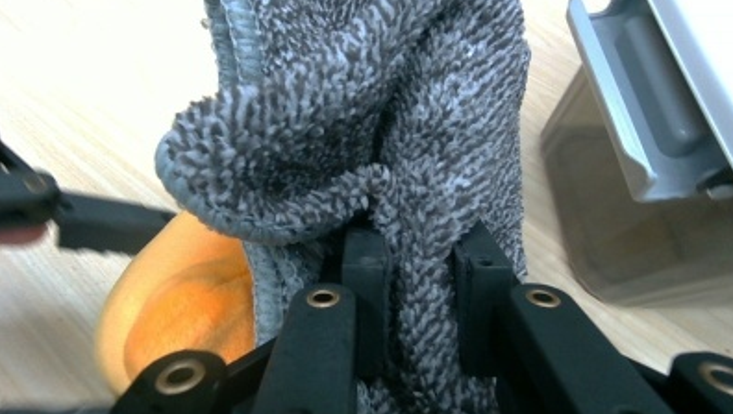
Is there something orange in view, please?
Yes, at the lower left.
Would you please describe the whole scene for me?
A black gripper at the bottom of the view is holding a bunched, fuzzy grey cloth over a pale wood-look surface. A rounded orange object is partly hidden behind the cloth on the left, and a see-through container with a grey top part stands on the right. Another dark, jaw-like part reaches in from the left edge.
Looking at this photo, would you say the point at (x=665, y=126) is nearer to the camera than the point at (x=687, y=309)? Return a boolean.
true
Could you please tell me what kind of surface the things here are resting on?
They are on a pale surface with a light wood-grain look.
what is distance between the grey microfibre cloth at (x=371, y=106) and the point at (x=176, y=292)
7.9 centimeters
